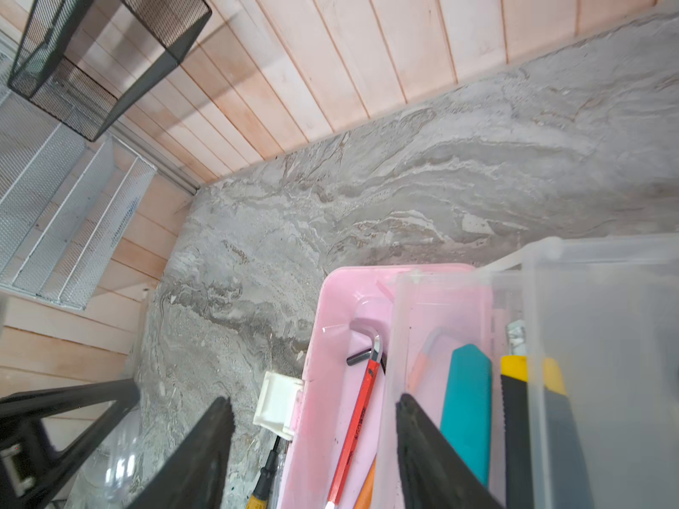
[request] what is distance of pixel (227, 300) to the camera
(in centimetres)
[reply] It's roughly 49.2 centimetres from the lens.
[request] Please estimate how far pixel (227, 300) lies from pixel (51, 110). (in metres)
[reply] Looks like 0.452 metres.
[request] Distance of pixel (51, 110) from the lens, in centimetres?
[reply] Roughly 45.3 centimetres.
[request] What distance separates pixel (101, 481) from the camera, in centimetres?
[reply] Somewhere near 45.7 centimetres.
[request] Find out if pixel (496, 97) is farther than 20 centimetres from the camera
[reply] Yep
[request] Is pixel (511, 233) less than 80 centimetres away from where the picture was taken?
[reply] Yep
